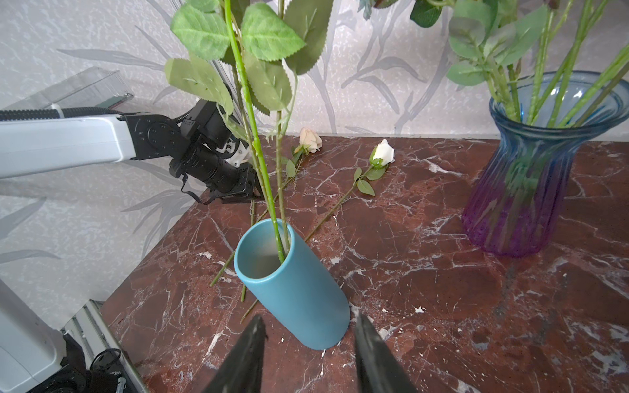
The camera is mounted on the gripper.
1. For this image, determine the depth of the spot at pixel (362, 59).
Around 55.0 centimeters.
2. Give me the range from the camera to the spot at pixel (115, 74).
It's about 49.5 centimeters away.
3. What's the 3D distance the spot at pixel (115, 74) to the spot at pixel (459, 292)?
Roughly 78.4 centimeters.
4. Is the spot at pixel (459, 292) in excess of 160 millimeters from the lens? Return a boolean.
true
